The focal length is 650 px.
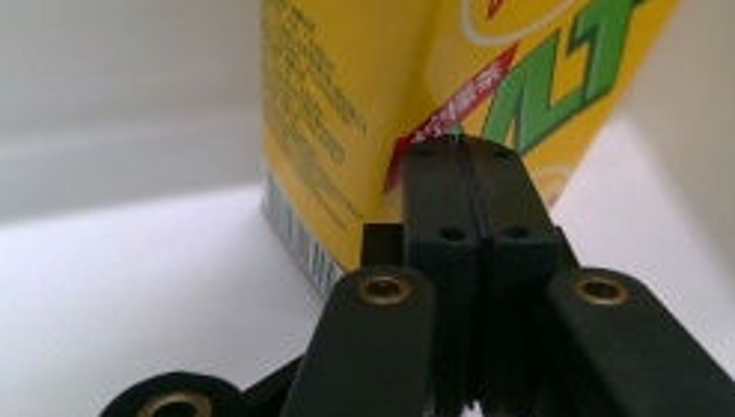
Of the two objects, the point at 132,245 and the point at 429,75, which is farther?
the point at 132,245

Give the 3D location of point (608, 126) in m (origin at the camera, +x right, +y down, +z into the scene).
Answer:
(0.075, -0.025, 0.195)

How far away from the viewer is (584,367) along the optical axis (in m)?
0.06

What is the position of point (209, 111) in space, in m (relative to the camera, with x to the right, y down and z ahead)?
(-0.041, -0.026, 0.172)

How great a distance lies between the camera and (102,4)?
5.61 inches

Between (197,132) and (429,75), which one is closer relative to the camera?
(429,75)

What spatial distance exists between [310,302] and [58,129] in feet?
0.25

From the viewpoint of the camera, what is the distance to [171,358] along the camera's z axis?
0.472 ft

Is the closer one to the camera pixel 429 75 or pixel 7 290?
pixel 429 75

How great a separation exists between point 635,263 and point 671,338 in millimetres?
113

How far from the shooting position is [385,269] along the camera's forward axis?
7.3cm

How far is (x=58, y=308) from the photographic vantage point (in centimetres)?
14.7

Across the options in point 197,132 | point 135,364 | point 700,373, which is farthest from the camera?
point 197,132

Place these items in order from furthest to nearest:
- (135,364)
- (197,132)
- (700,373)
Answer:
(197,132)
(135,364)
(700,373)

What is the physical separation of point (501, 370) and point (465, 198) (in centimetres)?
2.3

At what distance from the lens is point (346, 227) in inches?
4.36

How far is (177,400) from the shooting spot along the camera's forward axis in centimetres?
6.1

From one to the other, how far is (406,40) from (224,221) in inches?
3.74

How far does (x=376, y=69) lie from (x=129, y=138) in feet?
0.36

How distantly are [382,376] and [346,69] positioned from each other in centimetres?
4.4

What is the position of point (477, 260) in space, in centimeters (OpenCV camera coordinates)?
(1.3, 0.6, 7.8)

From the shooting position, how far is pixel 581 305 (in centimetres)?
6.9

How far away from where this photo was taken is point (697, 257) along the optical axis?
171 mm
